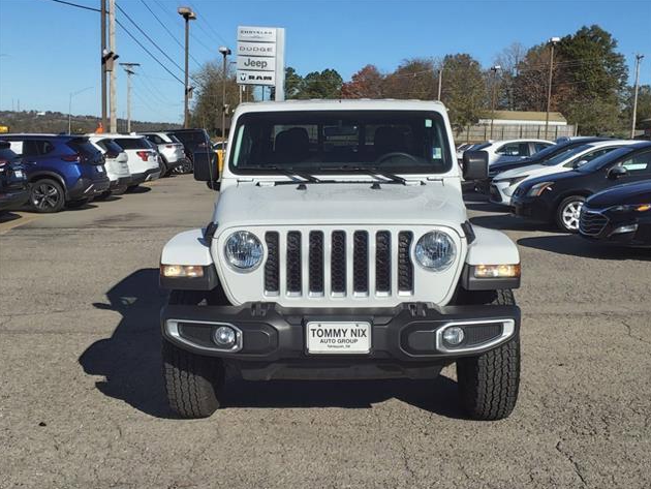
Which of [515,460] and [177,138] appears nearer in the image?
[515,460]

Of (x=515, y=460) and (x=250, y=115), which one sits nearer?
(x=515, y=460)

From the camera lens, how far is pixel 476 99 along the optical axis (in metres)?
65.1

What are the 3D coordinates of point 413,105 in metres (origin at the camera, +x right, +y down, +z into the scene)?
(0.65, -1.02, 5.31)

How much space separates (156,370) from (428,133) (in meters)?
2.70

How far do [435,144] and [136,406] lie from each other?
2.75 metres

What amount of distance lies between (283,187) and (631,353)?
124 inches

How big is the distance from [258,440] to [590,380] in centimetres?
246

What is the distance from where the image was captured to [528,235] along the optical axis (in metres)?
12.2

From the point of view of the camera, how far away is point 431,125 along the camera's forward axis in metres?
5.23

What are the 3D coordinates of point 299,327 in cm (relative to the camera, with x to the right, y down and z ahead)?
(-14, 43, 377)

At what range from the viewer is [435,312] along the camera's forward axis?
378 centimetres

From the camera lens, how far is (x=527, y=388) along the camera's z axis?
4985 mm

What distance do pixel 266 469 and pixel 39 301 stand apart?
16.1ft

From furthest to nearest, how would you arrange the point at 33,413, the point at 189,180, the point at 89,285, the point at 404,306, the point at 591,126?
1. the point at 591,126
2. the point at 189,180
3. the point at 89,285
4. the point at 33,413
5. the point at 404,306

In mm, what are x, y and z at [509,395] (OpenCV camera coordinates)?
(1073, 877, 4188)

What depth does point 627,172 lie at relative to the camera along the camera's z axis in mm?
11866

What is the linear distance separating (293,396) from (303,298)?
1261mm

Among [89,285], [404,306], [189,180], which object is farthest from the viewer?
[189,180]

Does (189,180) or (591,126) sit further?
(591,126)

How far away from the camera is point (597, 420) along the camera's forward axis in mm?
4388

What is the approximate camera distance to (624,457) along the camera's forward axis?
3.88 metres

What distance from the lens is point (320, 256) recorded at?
390 cm
